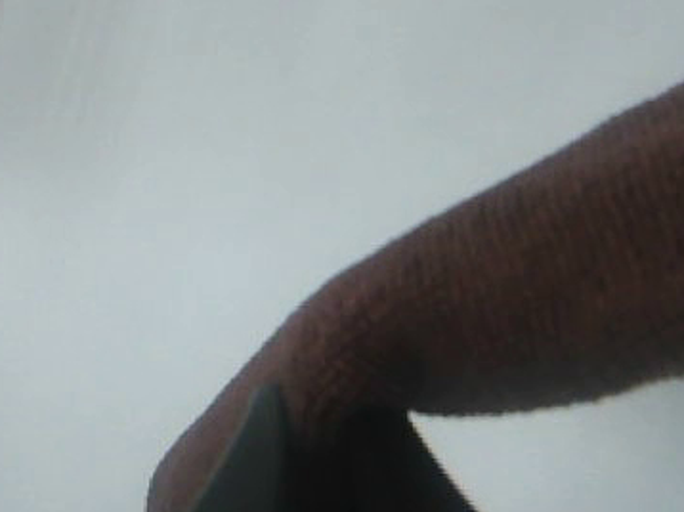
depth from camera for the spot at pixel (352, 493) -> 94 mm
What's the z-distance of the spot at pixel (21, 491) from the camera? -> 487 mm
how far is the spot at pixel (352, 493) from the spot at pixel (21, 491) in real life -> 436 mm
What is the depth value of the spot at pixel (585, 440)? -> 321 mm
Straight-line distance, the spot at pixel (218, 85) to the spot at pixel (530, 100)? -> 144 mm
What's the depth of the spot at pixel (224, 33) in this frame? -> 403 mm
